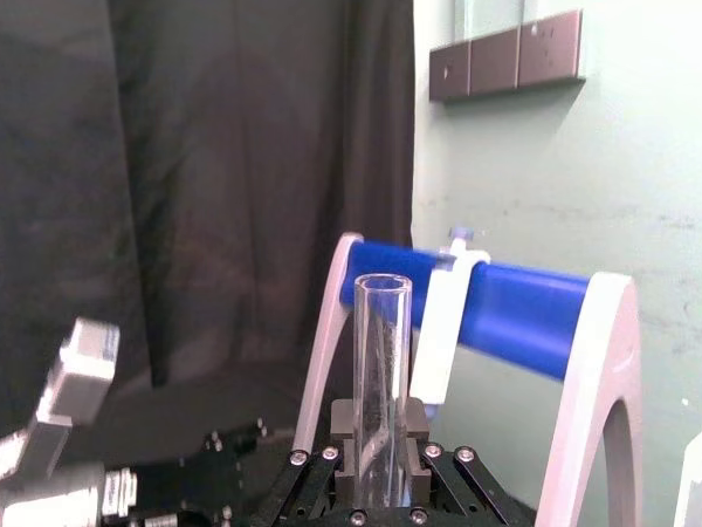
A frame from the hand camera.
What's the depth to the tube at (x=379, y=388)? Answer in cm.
13.4
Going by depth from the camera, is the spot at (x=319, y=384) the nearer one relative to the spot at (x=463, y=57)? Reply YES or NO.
YES
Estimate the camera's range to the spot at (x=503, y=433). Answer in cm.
88.1
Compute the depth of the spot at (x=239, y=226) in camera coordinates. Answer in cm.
78.0
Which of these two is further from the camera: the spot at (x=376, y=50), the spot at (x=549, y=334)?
spot at (x=376, y=50)
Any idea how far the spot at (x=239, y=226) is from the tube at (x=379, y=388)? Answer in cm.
68.3
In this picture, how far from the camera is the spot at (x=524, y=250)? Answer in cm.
78.2
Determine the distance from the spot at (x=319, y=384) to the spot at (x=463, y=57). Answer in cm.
58.5
